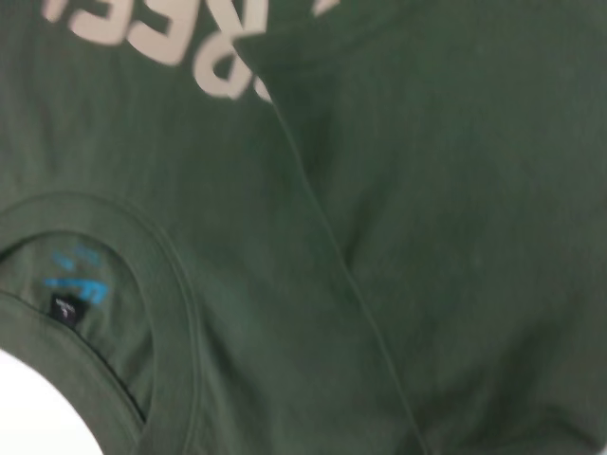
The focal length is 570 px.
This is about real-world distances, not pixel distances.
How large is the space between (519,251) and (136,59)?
0.21 m

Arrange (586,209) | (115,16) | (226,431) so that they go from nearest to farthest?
(586,209) < (226,431) < (115,16)

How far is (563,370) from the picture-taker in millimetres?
197

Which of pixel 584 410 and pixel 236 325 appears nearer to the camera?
pixel 584 410

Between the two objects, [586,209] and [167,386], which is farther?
[167,386]

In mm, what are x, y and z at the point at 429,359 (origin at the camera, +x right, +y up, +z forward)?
(44, -48, 211)

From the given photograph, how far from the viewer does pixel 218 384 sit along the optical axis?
0.25 m

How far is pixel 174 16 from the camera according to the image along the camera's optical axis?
0.948 ft

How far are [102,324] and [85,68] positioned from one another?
135 mm

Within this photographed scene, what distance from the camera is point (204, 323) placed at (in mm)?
261

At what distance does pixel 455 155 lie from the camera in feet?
0.74

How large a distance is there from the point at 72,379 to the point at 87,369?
0.01 meters

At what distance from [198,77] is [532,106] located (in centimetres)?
15.4

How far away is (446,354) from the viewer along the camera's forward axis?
208 mm

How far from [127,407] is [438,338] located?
0.498ft

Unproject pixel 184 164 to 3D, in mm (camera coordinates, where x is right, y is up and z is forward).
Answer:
(-60, 31, 277)

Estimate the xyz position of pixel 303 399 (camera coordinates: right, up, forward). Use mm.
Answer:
(-2, -69, 235)

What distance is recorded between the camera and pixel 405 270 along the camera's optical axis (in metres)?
0.23

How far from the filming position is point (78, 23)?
0.31 meters

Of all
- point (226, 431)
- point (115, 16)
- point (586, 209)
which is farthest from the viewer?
point (115, 16)

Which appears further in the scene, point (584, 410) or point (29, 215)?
point (29, 215)

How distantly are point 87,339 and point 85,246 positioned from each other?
0.05m

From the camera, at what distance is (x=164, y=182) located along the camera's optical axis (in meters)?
0.28
